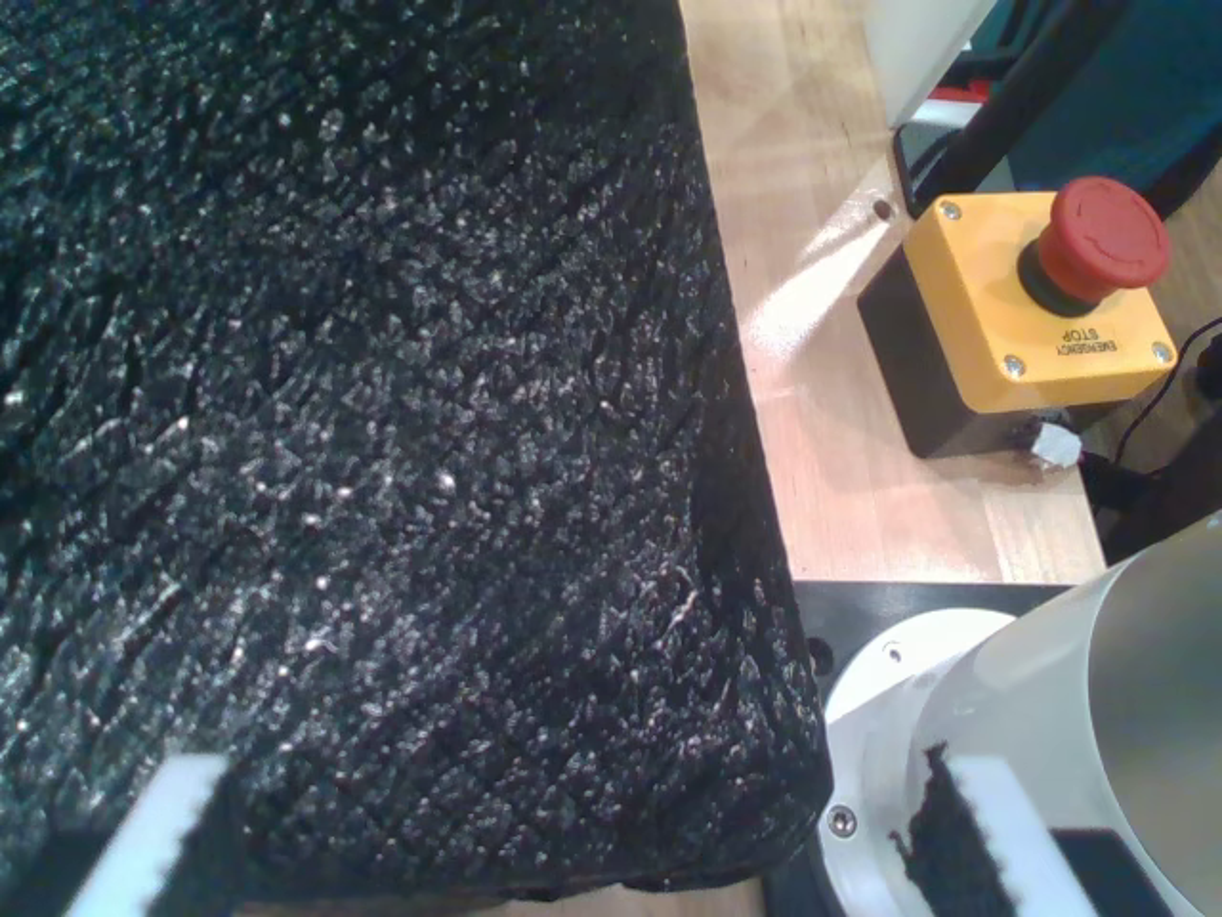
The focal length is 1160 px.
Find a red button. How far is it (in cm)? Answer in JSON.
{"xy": [1104, 243], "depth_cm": 34.2}
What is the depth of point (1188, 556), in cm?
24.3
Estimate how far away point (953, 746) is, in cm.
12.1
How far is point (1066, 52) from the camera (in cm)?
39.1
